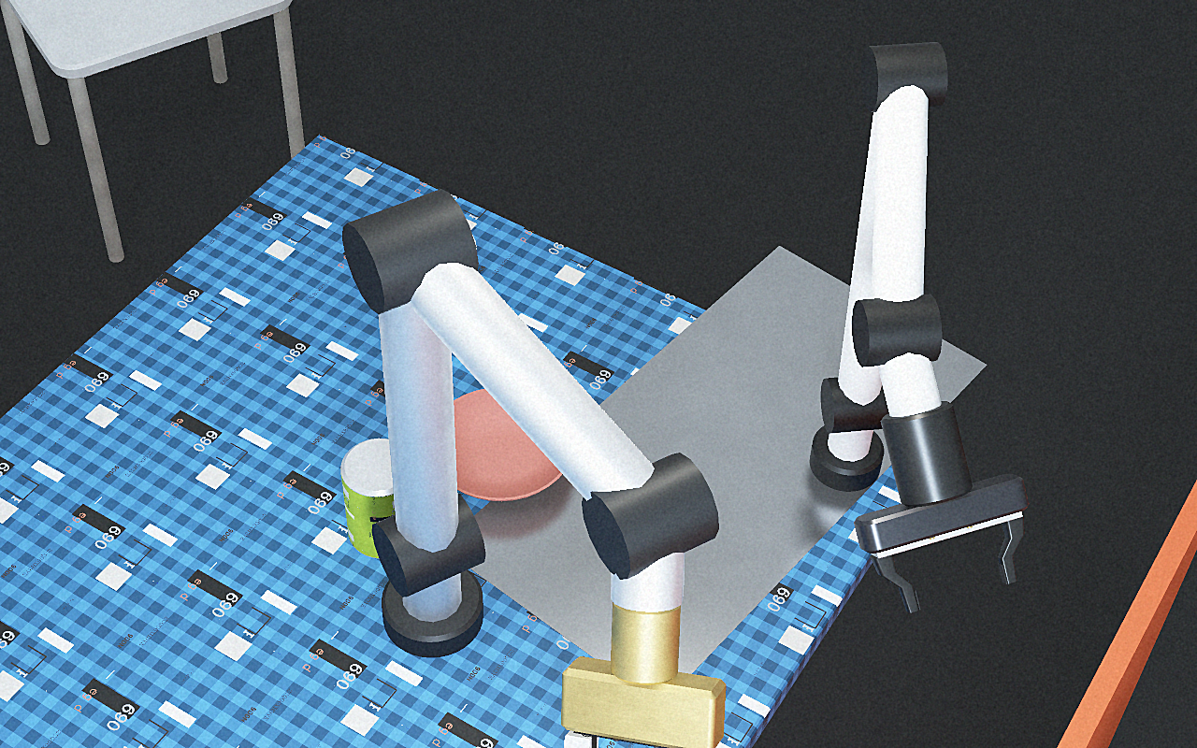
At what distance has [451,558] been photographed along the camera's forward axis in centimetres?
172.4

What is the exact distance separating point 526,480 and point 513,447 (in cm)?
4.7

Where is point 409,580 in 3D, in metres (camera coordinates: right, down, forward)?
(-0.174, 0.190, 1.710)

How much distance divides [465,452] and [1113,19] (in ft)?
8.377

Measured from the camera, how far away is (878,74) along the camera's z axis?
1618 millimetres

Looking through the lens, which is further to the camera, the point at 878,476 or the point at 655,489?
the point at 878,476

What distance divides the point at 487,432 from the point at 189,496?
12.58 inches

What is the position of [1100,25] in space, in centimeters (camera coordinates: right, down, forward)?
(108.2, -75.2, 401.5)

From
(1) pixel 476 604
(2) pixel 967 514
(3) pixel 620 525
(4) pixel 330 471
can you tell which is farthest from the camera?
(4) pixel 330 471

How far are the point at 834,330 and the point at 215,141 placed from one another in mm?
1915

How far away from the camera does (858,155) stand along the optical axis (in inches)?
146.04

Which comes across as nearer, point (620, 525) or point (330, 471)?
point (620, 525)

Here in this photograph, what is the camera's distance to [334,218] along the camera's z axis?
7.286 ft

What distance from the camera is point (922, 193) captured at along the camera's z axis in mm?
1603

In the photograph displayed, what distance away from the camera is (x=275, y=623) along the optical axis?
1833 millimetres

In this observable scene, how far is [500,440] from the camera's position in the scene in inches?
78.40

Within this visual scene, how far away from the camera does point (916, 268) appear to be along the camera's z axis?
1.578 metres

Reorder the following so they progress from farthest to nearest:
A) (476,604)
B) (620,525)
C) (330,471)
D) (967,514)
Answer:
(330,471)
(476,604)
(967,514)
(620,525)

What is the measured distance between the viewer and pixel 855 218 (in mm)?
3587

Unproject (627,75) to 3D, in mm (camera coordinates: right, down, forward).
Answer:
(61, -619, 3858)

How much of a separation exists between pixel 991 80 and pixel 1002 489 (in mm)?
2451

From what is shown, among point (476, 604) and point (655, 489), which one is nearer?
point (655, 489)

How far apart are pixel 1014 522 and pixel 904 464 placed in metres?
0.114
